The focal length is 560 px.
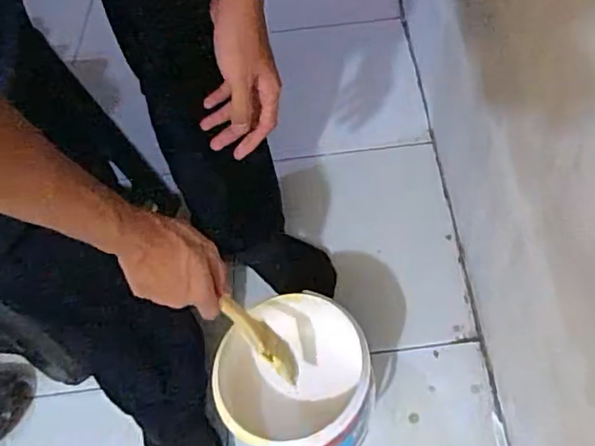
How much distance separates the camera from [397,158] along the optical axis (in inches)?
42.04

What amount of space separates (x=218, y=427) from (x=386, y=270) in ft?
1.16

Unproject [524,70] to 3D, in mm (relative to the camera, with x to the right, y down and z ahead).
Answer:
(227, -151, 524)

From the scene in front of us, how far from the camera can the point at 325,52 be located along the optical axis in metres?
1.25

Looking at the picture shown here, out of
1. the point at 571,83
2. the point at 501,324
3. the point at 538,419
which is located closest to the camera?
the point at 571,83

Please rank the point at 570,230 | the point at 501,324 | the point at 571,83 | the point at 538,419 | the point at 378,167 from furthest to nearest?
the point at 378,167
the point at 501,324
the point at 538,419
the point at 570,230
the point at 571,83

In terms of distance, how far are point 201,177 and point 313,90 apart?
41.0 cm

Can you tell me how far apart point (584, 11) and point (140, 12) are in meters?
0.58

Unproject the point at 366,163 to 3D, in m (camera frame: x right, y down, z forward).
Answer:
(0.136, -0.117, 1.072)

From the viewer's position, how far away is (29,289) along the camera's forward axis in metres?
0.76

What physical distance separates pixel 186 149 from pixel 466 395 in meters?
0.56

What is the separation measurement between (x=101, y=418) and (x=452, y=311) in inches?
22.32

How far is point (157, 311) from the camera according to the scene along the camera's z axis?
2.855 feet

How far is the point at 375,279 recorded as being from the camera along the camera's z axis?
959mm

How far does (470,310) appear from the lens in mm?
900

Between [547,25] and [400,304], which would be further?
[400,304]

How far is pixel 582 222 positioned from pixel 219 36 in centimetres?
36.9

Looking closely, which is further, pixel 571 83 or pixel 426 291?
pixel 426 291

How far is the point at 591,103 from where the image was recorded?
15.24 inches

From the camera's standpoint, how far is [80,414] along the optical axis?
0.94 meters

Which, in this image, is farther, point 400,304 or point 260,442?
point 400,304

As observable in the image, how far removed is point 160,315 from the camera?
87.1 cm

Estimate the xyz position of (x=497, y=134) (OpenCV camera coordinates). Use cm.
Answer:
(24.4, -10.7, 65.2)
